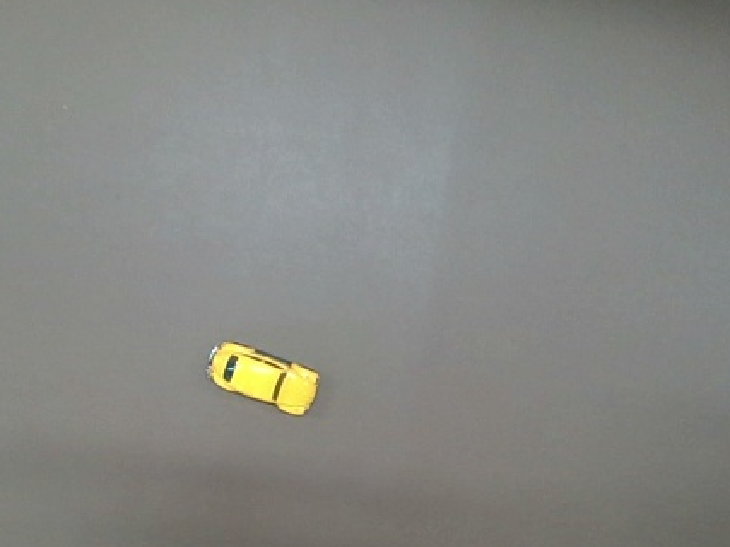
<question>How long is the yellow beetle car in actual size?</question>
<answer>4 inches.</answer>
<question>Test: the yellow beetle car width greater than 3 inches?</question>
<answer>No.</answer>
